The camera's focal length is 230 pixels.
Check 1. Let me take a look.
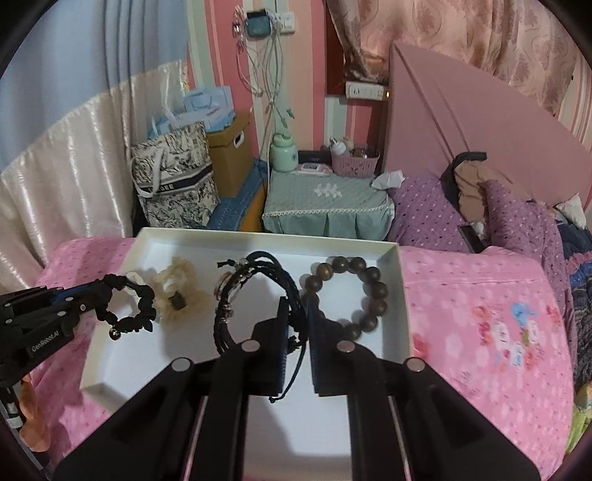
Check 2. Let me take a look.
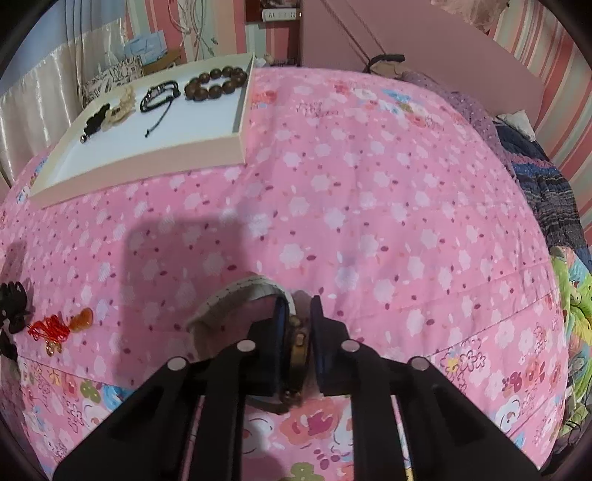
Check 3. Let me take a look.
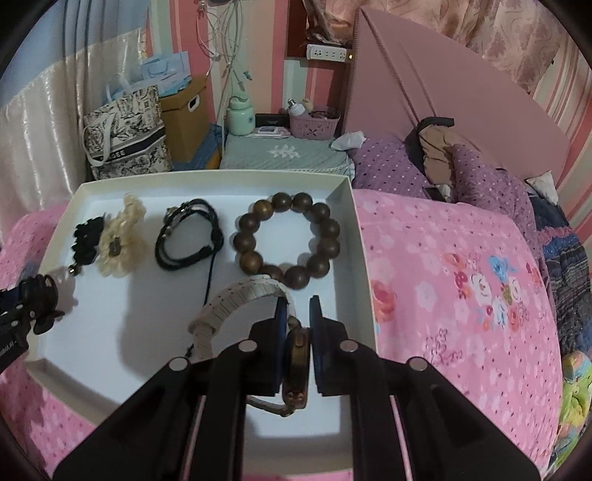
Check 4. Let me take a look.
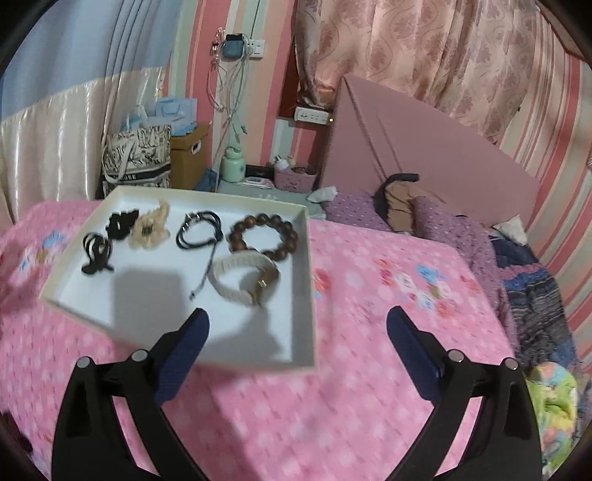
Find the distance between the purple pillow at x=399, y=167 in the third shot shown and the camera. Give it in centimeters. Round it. 68 centimetres.
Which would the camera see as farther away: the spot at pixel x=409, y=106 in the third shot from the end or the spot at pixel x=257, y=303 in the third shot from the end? The spot at pixel x=409, y=106 in the third shot from the end.
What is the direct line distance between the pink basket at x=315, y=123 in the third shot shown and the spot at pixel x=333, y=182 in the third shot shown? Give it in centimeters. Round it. 68 centimetres.
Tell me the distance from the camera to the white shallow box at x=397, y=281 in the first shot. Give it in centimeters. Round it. 21 centimetres.
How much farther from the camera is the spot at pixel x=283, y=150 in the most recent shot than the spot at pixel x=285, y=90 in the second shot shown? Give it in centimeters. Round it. 78 centimetres.
